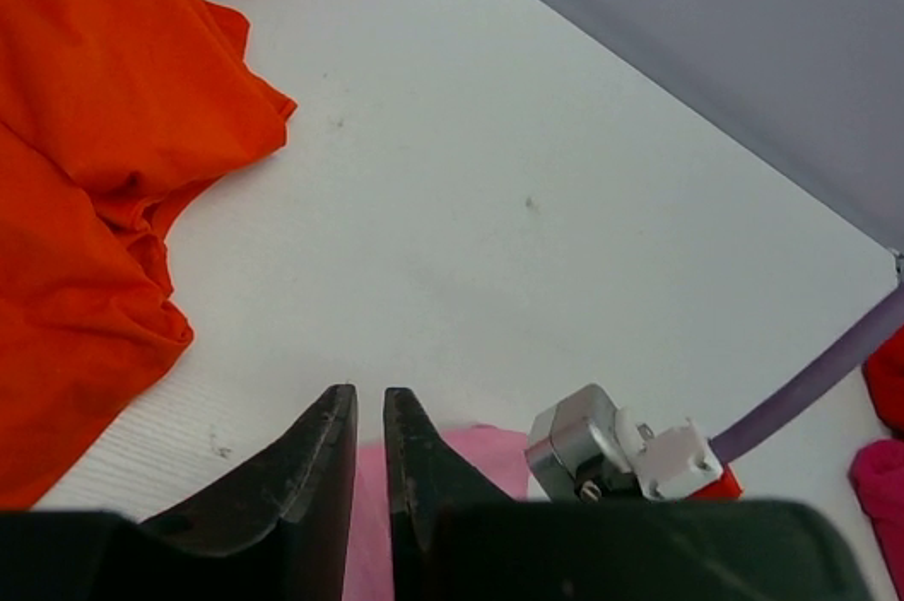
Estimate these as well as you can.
> how far do I still have to push forward to be even with the orange shirt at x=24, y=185
(Unit: centimetres) Tell me briefly.
Roughly 20.2 cm ahead of the tips.
> Do I correct left or right to get aligned with the orange shirt? Tell me briefly.
From what I can see, left.
